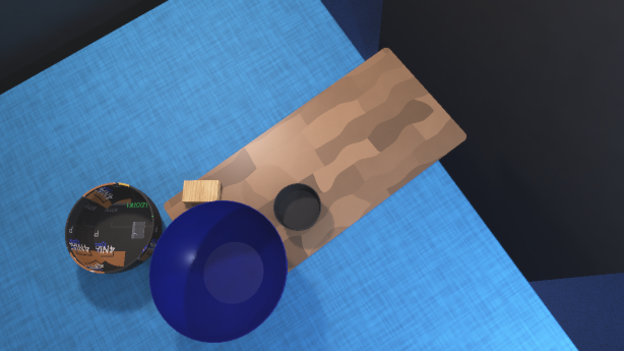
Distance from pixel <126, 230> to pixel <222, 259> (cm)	16.5 cm
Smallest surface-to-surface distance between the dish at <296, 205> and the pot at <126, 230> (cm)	17.4 cm
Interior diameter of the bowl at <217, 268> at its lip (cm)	18.7 cm
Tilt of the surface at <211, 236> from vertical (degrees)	43°
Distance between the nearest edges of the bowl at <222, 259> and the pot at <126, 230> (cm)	2.9 cm
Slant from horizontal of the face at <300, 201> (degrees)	0°
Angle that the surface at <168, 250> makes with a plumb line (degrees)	21°
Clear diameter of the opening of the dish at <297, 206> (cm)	7.0 cm
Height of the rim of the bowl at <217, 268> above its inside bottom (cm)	8.2 cm
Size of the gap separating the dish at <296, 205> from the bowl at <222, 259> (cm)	2.5 cm
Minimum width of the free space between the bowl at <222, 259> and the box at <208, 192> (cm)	4.4 cm
